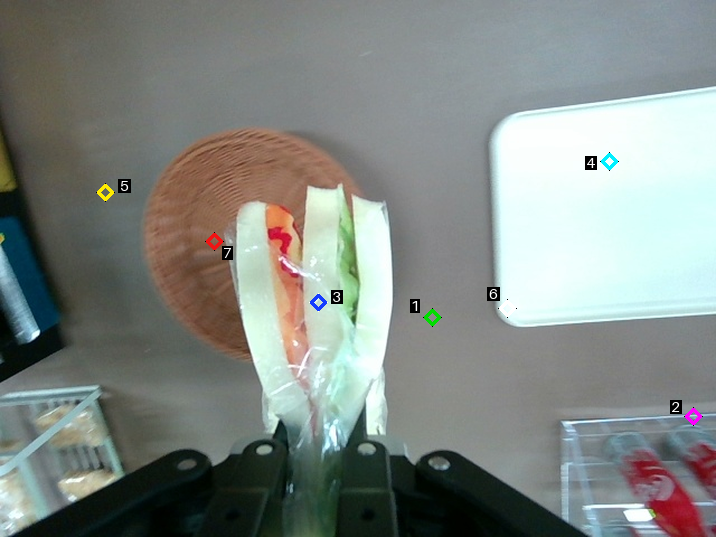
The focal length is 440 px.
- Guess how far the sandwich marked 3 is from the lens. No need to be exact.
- 14 cm
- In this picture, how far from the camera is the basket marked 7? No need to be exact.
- 57 cm
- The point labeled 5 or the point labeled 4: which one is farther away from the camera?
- the point labeled 5
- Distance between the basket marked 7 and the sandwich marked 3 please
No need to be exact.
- 47 cm
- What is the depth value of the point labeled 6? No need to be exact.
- 57 cm
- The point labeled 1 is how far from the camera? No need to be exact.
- 59 cm
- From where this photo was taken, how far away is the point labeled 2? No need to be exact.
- 59 cm
